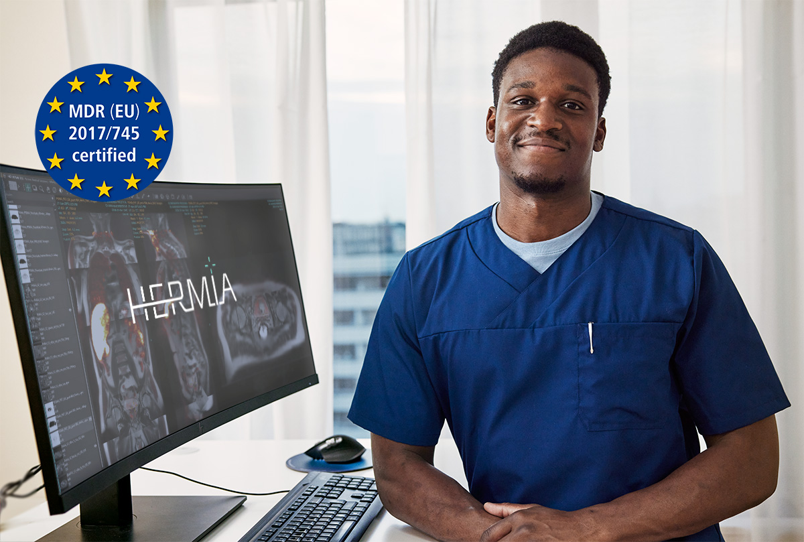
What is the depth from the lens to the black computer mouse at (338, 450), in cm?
128.8
